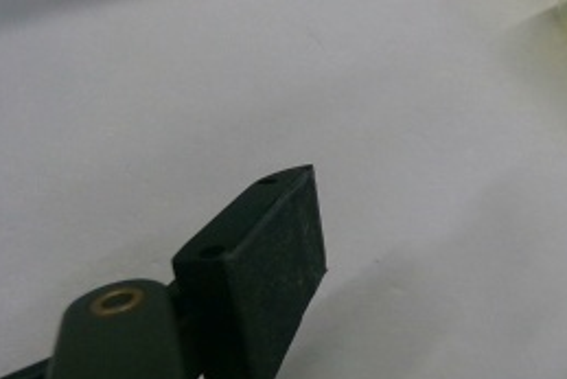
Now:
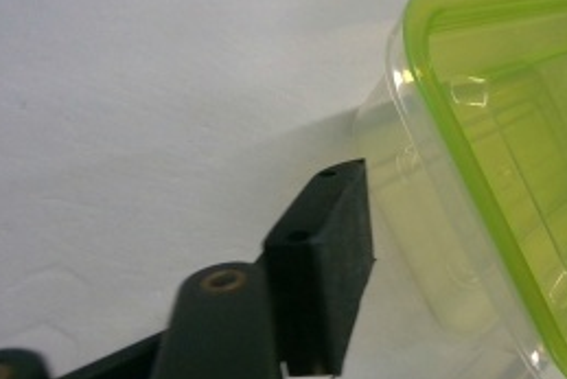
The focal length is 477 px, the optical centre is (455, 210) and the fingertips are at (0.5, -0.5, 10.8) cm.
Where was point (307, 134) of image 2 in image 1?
[517, 31]
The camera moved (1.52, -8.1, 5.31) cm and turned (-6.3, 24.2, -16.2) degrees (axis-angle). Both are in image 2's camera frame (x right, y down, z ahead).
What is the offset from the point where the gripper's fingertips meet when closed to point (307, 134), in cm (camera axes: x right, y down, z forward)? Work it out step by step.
Match in image 1: (517, 31)
Lens distortion: small
Without the rotation = (517, 31) rotated by (6.3, -24.2, 16.2) degrees = (372, -37)
Disparity in y = -37 - 134 = -171 px
Pixels from centre = -37 - 210 = -247 px
Depth = (focal length * move down - pixels from centre * move ahead) / disparity = (477 * (-8.1) - (-247) * 5.31) / (-171) = (-3863.7 - (-1311.57)) / (-171) = -2552.13 / (-171) = 14.9 cm
Right of the camera = (x - centre x) * depth / focal length = (307 - 455) * 14.9 / 477 = -4.6 cm
Down from the camera = (y - centre y) * depth / focal length = (134 - 210) * 14.9 / 477 = -2.4 cm
Offset = (right, down, depth) - fingertips = (-4.6, -2.4, 14.9) - (0.5, -0.5, 10.8) = (-5.1, -1.9, 4.1) cm
If I closed now, would that point be between the fingertips? no
